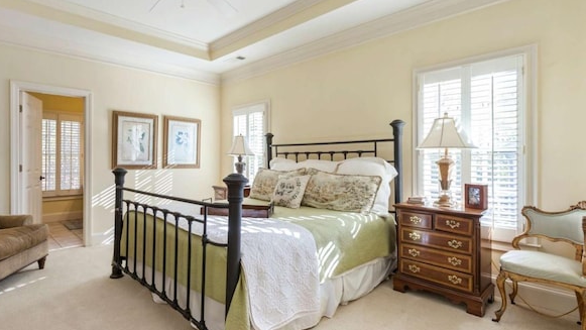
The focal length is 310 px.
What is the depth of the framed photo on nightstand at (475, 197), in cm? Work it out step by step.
Edge pixels: (476, 183), (476, 210)
Actual span: about 21.5 cm
Span in the image = 210 - 183 = 27 px
Depth = focal length * actual span / span in the image = 310 * 21.5 / 27 = 246.9 cm
